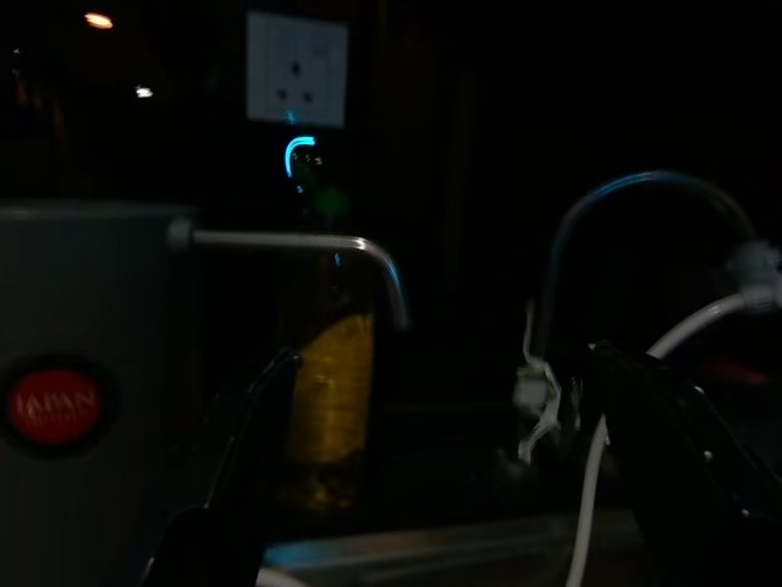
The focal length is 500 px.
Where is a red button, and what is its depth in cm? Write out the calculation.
Pixel: (55, 406)
Edge pixels: (55, 368), (55, 445)
Apparent span = 445 − 368 = 77 px
Physical span ≈ 3.5 cm
Distance from the camera = focal length × physical span ÷ apparent span = 500 × 3.5 ÷ 77 = 22.7 cm
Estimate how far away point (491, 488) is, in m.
0.466
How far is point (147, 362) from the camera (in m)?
0.230
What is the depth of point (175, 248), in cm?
23.0
